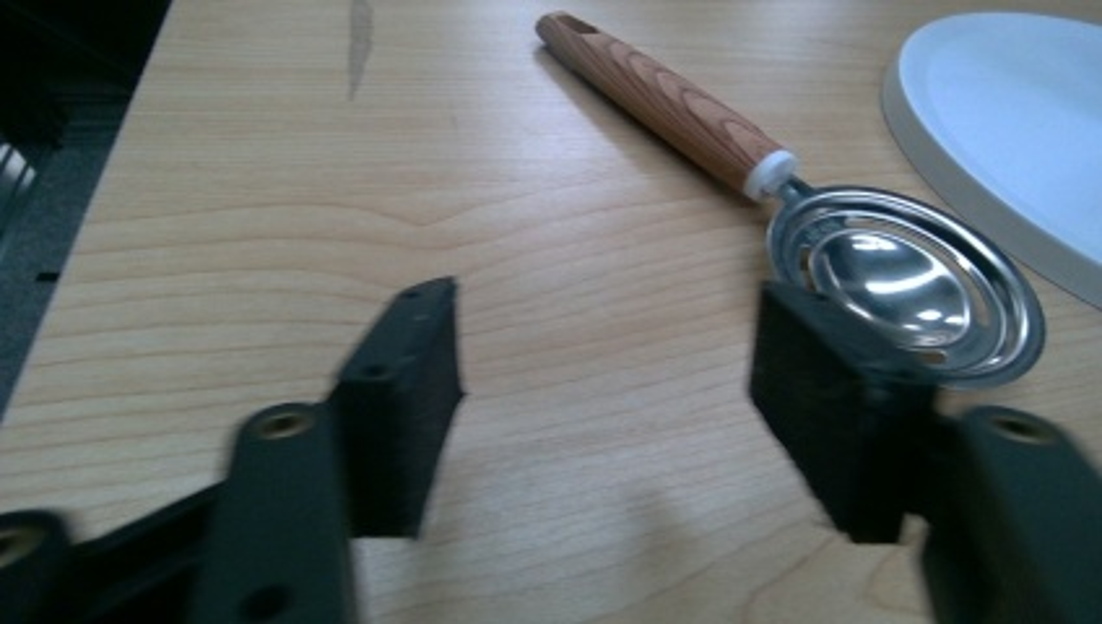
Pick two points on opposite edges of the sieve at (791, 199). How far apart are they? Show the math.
Real size ~ 19.6 cm
Edge pixels: (541, 38), (1037, 358)
Size in pixels = sqrt((1037 - 541)**2 + (358 - 38)**2) = 590 px
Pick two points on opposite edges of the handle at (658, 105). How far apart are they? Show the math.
Real size ~ 1.9 cm
Edge pixels: (646, 124), (679, 78)
Size in pixels = sqrt((679 - 646)**2 + (124 - 78)**2) = 57 px
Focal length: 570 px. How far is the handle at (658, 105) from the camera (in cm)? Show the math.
Depth = focal length * real size / size in pixels = 570 * 1.9 / 57 = 19.0 cm
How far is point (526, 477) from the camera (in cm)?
12.2
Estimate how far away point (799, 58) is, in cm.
25.2
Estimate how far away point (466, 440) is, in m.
0.126
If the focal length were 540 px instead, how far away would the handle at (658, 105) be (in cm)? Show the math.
Depth = focal length * real size / size in pixels = 540 * 1.9 / 57 = 18.0 cm
